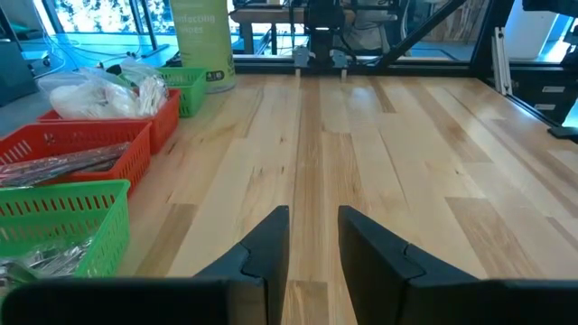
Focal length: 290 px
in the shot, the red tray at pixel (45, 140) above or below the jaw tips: above
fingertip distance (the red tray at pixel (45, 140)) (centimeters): 39.8
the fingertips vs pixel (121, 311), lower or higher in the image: higher
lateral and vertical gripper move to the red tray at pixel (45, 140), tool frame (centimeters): 31.1 to the left and 3.7 down
